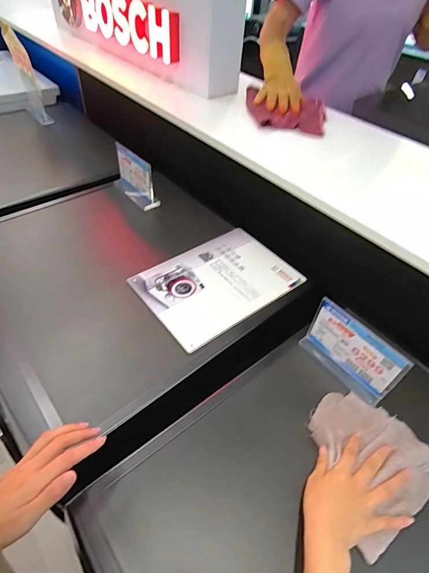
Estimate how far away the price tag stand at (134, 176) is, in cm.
84.3
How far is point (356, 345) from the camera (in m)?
0.52
